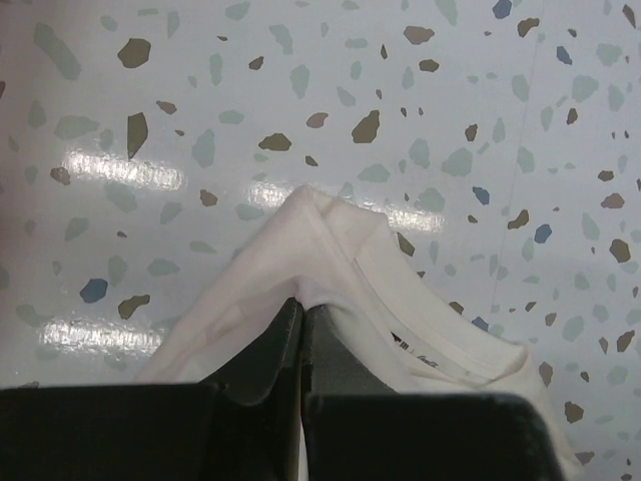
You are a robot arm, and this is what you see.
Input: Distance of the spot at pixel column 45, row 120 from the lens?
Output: I'd say 209 mm.
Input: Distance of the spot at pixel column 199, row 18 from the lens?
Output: I'd say 222 mm.
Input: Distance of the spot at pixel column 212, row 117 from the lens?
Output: I'd say 226 mm.
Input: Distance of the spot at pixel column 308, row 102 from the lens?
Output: I'd say 238 mm.
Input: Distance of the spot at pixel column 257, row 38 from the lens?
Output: I'd say 230 mm.
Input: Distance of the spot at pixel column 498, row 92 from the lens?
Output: I'd say 264 mm.
